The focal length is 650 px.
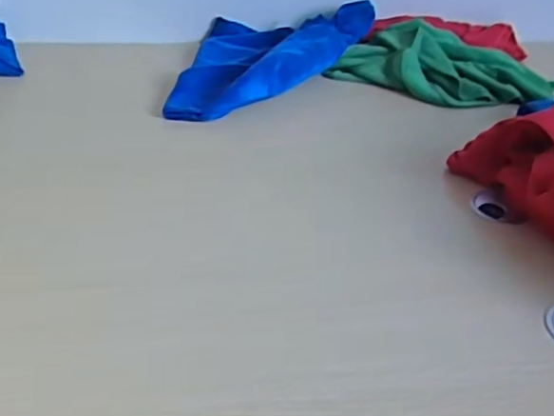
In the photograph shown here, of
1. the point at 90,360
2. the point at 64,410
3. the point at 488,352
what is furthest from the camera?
the point at 90,360

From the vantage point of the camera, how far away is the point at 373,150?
86.5cm

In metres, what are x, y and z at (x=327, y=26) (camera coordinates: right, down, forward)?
(0.085, -0.305, 1.103)

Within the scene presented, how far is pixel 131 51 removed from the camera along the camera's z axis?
1.096 meters

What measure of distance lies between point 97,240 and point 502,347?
0.460 metres

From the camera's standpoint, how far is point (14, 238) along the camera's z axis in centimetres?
74.3

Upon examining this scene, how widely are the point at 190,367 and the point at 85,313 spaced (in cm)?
13.9

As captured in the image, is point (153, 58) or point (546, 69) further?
point (546, 69)

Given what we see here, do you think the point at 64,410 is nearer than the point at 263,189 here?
Yes

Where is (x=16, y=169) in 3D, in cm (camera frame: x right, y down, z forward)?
(-31.8, -4.6, 80.2)

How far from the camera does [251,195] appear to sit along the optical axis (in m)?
0.774

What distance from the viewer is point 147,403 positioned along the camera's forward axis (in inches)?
20.44

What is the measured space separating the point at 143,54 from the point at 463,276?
69.6cm

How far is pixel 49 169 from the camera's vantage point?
81.4cm

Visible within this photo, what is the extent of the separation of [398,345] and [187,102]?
0.503 m

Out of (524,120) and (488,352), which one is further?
(524,120)

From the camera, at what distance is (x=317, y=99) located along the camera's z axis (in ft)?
3.278

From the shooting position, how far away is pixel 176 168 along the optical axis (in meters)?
0.824

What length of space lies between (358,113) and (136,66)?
1.178ft

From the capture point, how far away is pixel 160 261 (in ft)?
2.451

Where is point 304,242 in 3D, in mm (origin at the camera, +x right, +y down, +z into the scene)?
(30, 37, 710)

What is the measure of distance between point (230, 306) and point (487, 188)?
35.0 cm

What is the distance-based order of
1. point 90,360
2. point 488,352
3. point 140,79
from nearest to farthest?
point 488,352, point 90,360, point 140,79
